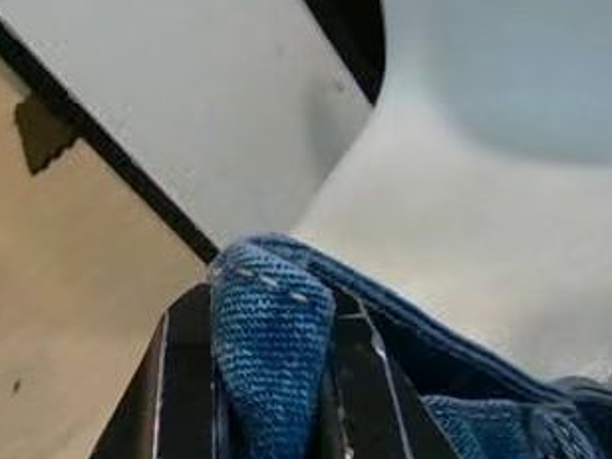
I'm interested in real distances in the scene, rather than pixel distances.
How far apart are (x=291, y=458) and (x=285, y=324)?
1.3 centimetres

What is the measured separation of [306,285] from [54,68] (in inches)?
45.49

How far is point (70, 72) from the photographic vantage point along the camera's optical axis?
116.7cm

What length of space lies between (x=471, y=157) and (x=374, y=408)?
1.050 metres

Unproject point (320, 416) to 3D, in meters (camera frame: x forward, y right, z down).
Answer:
(0.084, 0.001, 0.019)

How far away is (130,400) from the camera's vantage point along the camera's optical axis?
0.281ft

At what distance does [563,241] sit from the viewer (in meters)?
0.946

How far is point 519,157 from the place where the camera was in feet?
3.508

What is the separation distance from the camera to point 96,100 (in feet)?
3.944

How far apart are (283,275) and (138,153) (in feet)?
3.990

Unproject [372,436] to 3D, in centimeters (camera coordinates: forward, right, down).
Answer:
(8.0, 0.6, 2.0)

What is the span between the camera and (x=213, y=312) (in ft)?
0.295

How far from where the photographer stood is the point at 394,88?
1171 mm

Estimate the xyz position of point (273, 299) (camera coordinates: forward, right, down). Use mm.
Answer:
(86, -4, 7)

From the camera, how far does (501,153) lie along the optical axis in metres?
1.087

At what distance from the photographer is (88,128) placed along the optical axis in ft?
3.974
